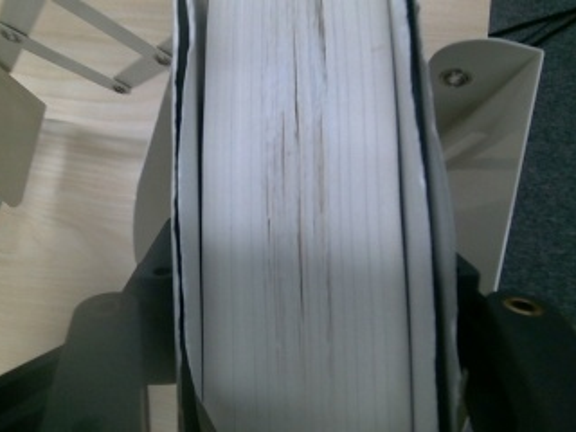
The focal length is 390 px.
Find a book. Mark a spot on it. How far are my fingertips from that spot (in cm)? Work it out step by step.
Where the fingertips would meet: at (284, 238), depth ~ 11.2 cm
Book: at (315, 245), depth ~ 6.8 cm
Ahead = object depth - fingertip depth = 6.8 - 11.2 = -4.4 cm
Right of the fingertips ~ 0.2 cm
Down from the fingertips ~ -0.1 cm
Total distance = sqrt(ahead**2 + right**2 + down**2) = sqrt((-4.4)**2 + 0.2**2 + (-0.1)**2) = 4.4 cm
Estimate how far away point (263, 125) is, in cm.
7.0
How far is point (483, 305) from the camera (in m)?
0.072
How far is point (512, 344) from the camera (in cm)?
6.2
